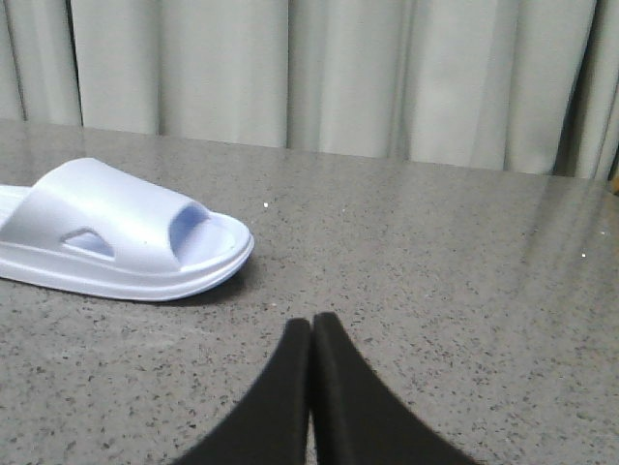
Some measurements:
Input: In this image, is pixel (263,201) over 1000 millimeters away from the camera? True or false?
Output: False
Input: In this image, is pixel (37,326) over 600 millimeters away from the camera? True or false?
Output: False
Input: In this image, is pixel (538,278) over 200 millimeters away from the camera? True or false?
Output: True
